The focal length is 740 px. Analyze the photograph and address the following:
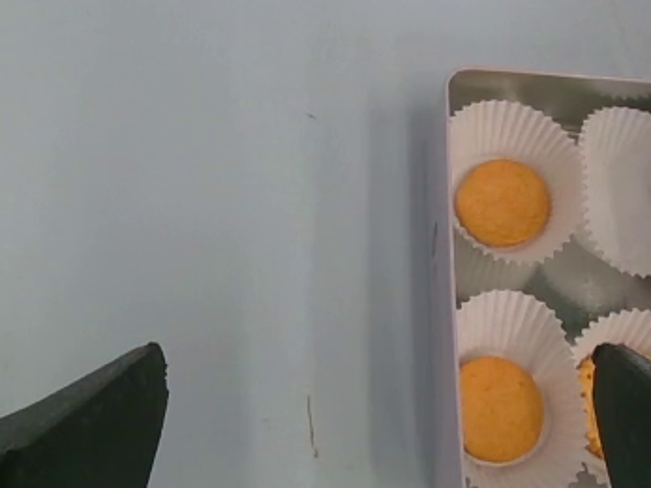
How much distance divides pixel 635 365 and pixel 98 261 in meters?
0.25

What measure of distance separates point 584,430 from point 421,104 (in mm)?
173

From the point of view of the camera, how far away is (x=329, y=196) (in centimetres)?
33.9

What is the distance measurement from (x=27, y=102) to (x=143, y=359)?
0.25 m

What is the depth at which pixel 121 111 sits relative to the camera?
351 mm

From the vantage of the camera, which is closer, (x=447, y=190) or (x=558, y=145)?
(x=447, y=190)

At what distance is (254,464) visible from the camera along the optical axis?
29.1 centimetres

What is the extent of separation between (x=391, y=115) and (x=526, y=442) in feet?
0.54

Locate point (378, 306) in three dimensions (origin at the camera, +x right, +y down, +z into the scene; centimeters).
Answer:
(2.3, 2.8, 31.9)

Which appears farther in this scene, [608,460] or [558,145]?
[558,145]

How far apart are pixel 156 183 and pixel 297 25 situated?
10.9 cm

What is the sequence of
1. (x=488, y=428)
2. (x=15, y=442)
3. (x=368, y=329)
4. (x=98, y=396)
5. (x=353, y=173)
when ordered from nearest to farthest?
(x=15, y=442), (x=98, y=396), (x=488, y=428), (x=368, y=329), (x=353, y=173)

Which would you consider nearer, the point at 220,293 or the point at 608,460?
the point at 608,460

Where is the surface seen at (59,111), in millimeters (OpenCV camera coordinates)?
(-121, -60, 349)

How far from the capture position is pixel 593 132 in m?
0.32

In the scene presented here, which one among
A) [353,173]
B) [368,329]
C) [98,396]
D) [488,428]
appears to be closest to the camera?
[98,396]

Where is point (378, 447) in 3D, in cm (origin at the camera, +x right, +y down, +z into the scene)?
(2.2, 8.3, 29.5)

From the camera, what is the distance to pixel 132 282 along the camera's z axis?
0.32 metres

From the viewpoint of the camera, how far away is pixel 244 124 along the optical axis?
35.1 cm

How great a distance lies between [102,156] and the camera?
0.34 m

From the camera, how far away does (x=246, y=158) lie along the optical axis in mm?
344

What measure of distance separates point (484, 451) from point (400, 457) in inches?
1.35

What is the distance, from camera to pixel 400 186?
342 millimetres
